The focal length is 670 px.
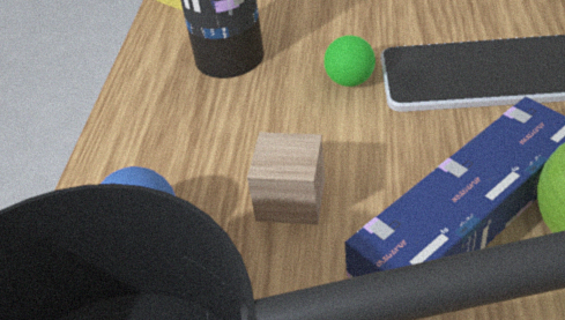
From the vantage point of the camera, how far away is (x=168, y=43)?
0.596 m

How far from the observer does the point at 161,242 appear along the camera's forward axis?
0.364 metres

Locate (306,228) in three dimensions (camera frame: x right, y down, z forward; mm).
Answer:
(15, 43, 432)

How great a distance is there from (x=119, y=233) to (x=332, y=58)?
221mm

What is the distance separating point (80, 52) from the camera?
198.8 cm

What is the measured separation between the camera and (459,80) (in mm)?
508

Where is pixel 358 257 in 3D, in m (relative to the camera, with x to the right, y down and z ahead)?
(0.042, 0.054, 0.377)

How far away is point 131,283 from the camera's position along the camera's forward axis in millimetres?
397

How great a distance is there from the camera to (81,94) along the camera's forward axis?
184.2 centimetres

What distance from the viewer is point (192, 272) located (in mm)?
371

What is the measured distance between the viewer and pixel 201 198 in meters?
0.460

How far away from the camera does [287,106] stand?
0.518m

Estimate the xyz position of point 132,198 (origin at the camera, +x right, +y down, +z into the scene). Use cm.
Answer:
(-7.7, 1.9, 34.4)
